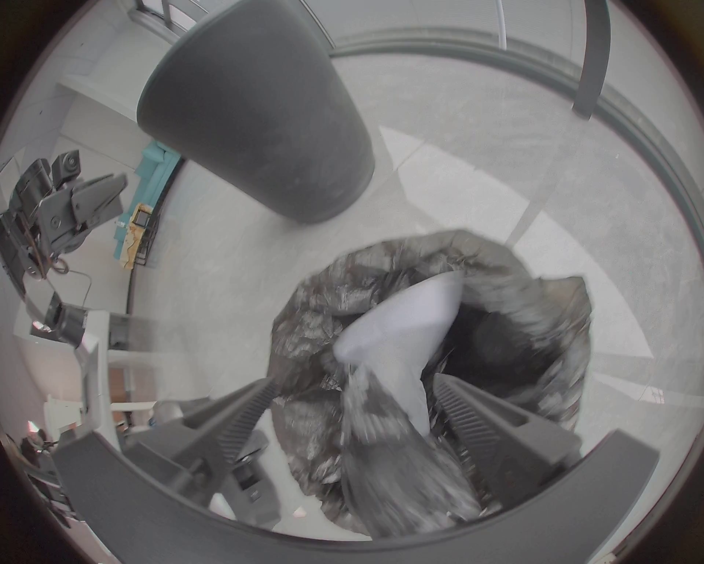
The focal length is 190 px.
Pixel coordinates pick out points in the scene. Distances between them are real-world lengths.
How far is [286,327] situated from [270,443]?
0.524 metres

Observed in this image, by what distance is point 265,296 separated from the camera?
1.716 feet

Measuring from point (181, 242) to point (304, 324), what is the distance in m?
1.453

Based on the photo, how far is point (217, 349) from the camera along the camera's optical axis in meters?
0.591

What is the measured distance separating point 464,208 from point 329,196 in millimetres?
289

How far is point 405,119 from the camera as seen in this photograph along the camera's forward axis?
1.454ft

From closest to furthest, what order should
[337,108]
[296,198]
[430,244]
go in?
[430,244] < [337,108] < [296,198]

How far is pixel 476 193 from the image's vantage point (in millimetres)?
330

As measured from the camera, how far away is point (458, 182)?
35.0 centimetres

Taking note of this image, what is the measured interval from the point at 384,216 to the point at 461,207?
6.60 inches

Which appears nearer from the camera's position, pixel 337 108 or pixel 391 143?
pixel 337 108

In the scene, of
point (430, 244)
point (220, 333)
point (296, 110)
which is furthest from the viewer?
point (220, 333)

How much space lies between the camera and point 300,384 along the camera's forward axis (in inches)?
5.94

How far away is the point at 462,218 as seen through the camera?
33.7 centimetres

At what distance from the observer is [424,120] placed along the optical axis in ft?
1.365

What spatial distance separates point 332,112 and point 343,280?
12.18 inches

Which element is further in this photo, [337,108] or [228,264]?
[228,264]

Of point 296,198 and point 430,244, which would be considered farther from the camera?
point 296,198

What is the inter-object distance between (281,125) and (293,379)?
327mm

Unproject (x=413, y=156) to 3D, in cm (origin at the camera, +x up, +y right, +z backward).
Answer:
(31.7, 15.7, -41.0)

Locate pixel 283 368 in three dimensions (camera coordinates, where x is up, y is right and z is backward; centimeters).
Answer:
(-7.5, -6.0, -15.0)

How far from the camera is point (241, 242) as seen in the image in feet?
2.097

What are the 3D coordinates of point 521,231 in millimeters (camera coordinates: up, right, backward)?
(97, 327, -280)
